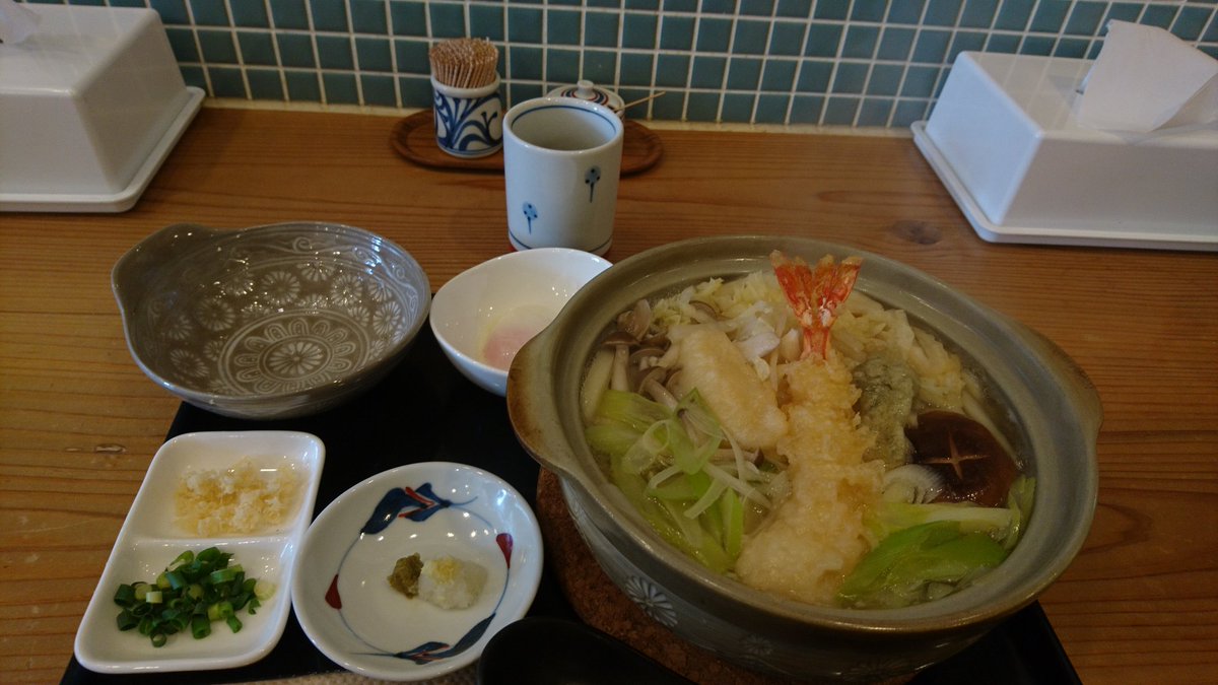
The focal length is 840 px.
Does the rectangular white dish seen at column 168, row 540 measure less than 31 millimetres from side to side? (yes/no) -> no
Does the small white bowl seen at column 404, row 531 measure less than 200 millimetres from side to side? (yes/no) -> yes
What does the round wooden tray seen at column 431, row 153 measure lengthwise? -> about 181 millimetres
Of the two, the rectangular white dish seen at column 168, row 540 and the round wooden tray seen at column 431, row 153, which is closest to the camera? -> the rectangular white dish
